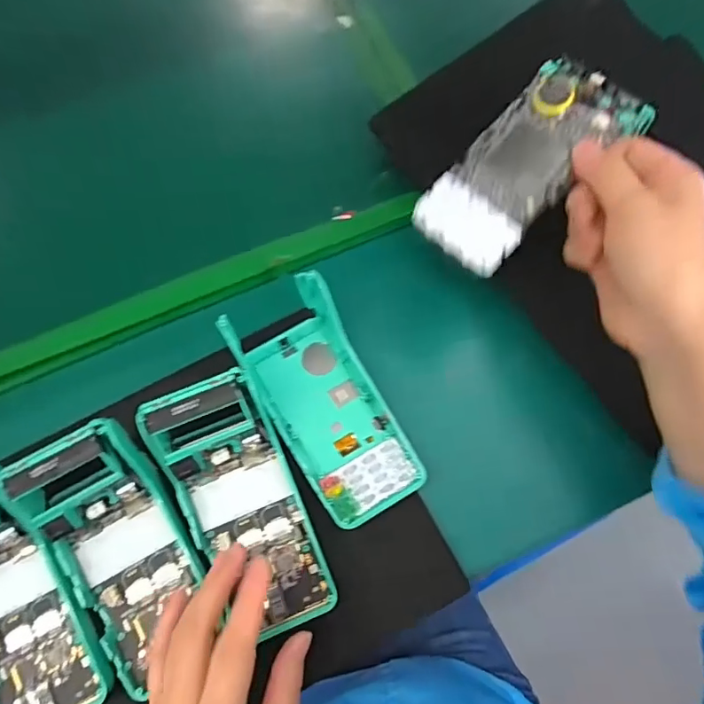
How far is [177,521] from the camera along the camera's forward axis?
0.330m

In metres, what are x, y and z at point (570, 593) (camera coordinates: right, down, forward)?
(0.285, 0.318, 0.626)

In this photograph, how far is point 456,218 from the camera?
1.146 ft

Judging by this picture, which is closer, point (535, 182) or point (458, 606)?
point (535, 182)

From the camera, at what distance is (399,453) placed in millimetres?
369

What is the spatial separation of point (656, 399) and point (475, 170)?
0.187 m

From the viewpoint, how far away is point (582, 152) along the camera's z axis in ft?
1.123

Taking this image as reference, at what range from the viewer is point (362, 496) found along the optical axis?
35.4cm

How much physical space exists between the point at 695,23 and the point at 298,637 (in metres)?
0.936

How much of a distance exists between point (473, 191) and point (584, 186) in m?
0.066

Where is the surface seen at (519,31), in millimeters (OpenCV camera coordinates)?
(141, -265, 490)

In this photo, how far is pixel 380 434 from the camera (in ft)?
1.231

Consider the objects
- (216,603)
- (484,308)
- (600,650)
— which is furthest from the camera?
(600,650)

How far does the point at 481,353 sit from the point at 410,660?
278 mm

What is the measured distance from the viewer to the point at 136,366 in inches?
16.16

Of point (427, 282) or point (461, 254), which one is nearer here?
point (461, 254)

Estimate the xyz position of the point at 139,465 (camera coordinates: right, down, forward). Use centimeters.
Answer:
(-14.0, 7.7, 32.6)

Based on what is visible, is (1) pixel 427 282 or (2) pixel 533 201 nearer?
(2) pixel 533 201

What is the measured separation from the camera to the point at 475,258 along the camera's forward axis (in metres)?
0.339

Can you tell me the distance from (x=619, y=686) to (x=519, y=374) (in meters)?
0.435

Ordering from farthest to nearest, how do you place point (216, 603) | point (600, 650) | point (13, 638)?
point (600, 650), point (13, 638), point (216, 603)

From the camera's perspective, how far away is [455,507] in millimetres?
433

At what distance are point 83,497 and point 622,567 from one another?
0.614 meters
